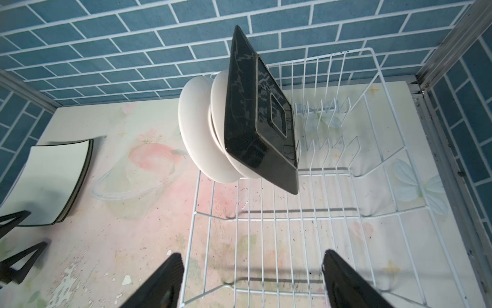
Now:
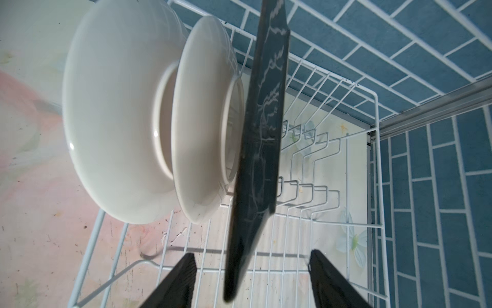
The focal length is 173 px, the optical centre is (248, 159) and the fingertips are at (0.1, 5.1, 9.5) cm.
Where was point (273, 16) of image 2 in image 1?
[237, 52]
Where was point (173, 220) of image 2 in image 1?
[240, 194]
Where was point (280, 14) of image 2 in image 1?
[240, 49]
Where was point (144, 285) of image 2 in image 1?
[231, 235]
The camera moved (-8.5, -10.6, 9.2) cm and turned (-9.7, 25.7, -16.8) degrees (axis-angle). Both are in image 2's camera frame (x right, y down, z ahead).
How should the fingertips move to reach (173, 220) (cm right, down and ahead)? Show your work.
In image 1: (240, 194)
Lens distortion: small
With the camera's turn undone = (240, 194) rotated by (9.7, -25.7, 16.8) degrees = (150, 150)
Parallax in y = 150 - 220 = -70 px
Pixels from centre = 150 - 159 = -9 px
Depth = (focal length * move down - pixels from centre * move ahead) / parallax = (173 * (-10.6) - (-9) * 9.2) / (-70) = (-1833.8 - (-82.8)) / (-70) = -1751 / (-70) = 25.0 cm
Right of the camera ~ -10.8 cm
Down from the camera ~ 8.2 cm
From the fingertips = (right, down, depth) - fingertips = (-10.8, 8.2, 25.0) - (0.1, 5.1, 9.5) = (-10.9, 3.1, 15.5) cm
Between the fingers? no
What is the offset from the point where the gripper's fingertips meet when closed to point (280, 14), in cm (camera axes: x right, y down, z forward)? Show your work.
In image 1: (240, 49)
Lens distortion: small
With the camera's turn undone = (240, 49) rotated by (9.7, -25.7, 16.8) degrees = (196, -20)
Parallax in x = 196 - 280 = -84 px
Pixels from centre = 196 - 248 = -52 px
Depth = (focal length * move right - pixels from centre * move ahead) / parallax = (173 * (-8.5) - (-52) * 9.2) / (-84) = (-1470.5 - (-478.4)) / (-84) = -992.1 / (-84) = 11.8 cm
Right of the camera ~ 2.2 cm
Down from the camera ~ -9.2 cm
From the fingertips = (right, down, depth) - fingertips = (2.2, -9.2, 11.8) - (0.1, 5.1, 9.5) = (2.1, -14.3, 2.3) cm
Between the fingers? no
